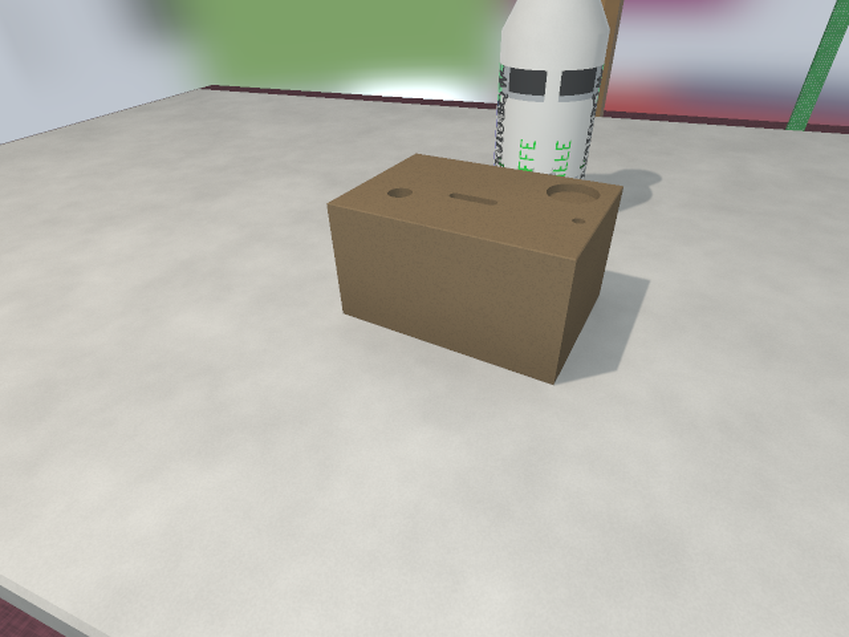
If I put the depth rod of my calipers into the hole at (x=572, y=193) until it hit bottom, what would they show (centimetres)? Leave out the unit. 0.4
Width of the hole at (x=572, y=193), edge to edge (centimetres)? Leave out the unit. 2.4
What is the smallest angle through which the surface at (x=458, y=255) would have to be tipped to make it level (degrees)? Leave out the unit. 90
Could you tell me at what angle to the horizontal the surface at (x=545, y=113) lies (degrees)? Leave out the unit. 90
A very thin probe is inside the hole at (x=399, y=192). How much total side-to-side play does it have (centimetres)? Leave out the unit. 1.2
